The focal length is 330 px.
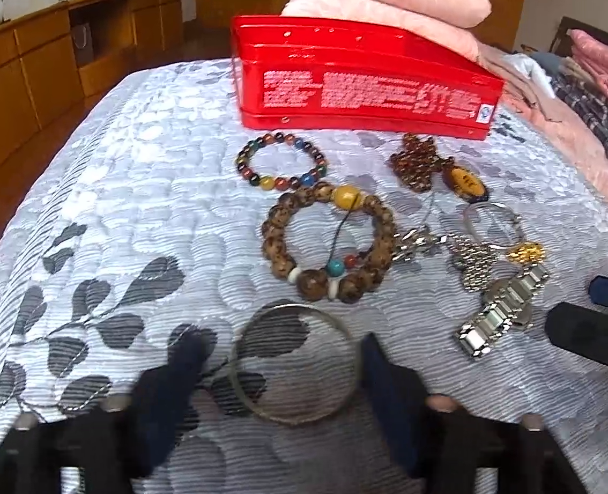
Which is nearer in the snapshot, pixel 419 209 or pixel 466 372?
pixel 466 372

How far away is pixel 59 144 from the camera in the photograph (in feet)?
3.615

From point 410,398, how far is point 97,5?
2399mm

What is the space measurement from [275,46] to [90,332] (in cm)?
20.7

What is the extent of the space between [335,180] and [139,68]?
7.468ft

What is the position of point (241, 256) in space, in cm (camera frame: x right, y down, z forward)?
(-3.0, 0.4, 15.4)

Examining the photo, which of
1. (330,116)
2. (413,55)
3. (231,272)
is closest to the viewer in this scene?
(231,272)

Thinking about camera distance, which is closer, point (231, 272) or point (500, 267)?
point (231, 272)

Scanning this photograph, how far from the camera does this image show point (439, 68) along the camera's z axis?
0.229 meters

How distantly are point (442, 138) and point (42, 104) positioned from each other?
67.68 inches

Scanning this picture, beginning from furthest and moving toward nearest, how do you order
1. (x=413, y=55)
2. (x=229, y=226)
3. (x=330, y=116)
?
(x=413, y=55)
(x=330, y=116)
(x=229, y=226)

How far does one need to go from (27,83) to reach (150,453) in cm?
171.4

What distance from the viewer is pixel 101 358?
0.108 m

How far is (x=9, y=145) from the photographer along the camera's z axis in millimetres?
973

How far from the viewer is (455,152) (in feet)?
0.856

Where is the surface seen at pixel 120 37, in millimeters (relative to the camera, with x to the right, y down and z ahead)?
(-1205, -1447, 1653)

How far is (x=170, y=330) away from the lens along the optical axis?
12.3cm

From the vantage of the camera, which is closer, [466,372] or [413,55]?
[466,372]

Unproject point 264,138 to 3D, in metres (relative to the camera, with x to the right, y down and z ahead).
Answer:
(-0.028, -0.079, 0.230)

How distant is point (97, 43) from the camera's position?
5.286 ft

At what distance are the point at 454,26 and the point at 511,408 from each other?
1119 millimetres

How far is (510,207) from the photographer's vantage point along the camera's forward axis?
21.3 cm

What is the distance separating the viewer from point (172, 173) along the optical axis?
0.649 ft
